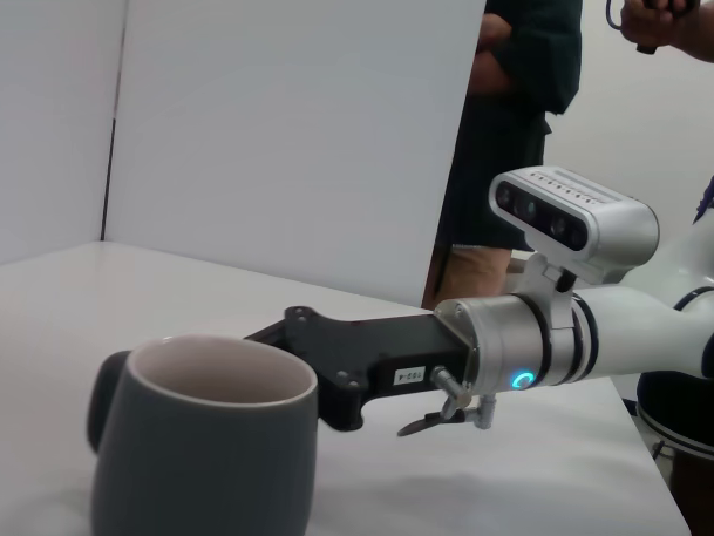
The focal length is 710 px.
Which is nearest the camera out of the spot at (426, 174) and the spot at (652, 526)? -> The spot at (652, 526).
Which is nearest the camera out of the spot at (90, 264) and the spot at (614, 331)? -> The spot at (614, 331).
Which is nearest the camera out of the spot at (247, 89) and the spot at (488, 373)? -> The spot at (488, 373).
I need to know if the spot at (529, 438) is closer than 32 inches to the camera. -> Yes.
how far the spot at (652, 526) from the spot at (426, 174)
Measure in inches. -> 18.3 inches.
